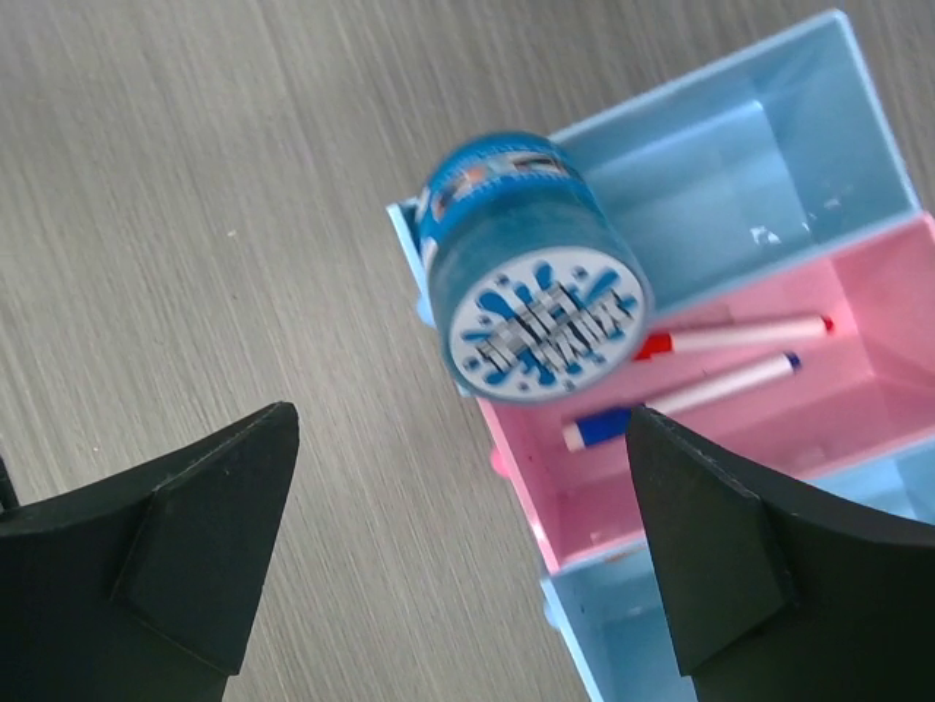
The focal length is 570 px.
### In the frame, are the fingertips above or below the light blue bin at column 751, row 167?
below

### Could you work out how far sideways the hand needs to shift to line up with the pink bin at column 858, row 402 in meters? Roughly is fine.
0.18 metres right

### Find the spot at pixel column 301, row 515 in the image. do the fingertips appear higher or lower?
higher

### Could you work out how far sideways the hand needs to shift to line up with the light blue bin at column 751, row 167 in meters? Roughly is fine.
0.13 metres right

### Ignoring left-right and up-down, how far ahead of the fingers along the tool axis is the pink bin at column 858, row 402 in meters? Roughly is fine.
0.06 metres

